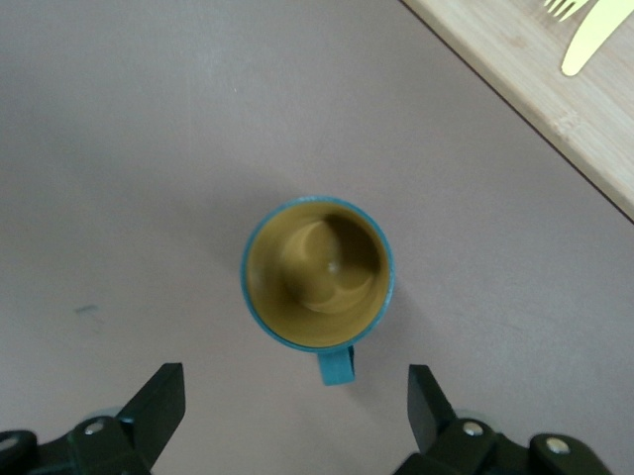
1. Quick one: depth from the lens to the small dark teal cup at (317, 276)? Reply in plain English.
29.9 cm, roughly.
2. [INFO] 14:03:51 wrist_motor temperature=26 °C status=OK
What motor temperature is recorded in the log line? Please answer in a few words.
26 °C
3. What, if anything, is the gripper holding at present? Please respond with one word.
Nothing
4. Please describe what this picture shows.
The picture shows a blue mug with a yellowish interior, seen from above on a grey surface between two black gripper fingers, with a light wooden board bearing a fork and a knife in the upper right corner.
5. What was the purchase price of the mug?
The price of the mug cannot be determined from the photo.
